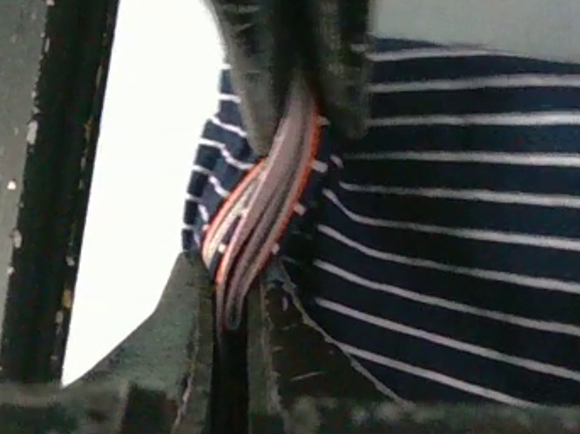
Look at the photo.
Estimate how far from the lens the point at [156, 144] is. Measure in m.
0.198 metres.
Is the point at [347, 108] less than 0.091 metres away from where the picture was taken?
Nope.
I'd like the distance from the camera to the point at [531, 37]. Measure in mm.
133 millimetres.
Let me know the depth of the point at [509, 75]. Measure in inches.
5.2 inches.
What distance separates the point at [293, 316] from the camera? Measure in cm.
10.7 centimetres.
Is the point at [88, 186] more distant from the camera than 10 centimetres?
Yep.
